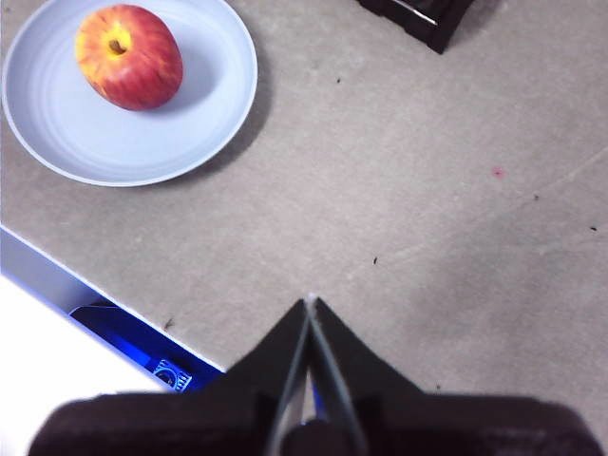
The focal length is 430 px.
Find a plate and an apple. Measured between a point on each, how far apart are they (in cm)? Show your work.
Plate: pixel (191, 114), depth ≈ 36.4 cm
Apple: pixel (129, 57), depth ≈ 29.0 cm
Gap in the image plane ≈ 2.8 cm
Depth gap = 36.4 − 29.0 = 7.4 cm
Distance = √(gap in the image plane² + depth gap²) = √(2.8² + 7.4²) = 7.9 cm
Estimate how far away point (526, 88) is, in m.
0.39
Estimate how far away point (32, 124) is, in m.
0.33
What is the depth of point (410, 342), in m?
0.32
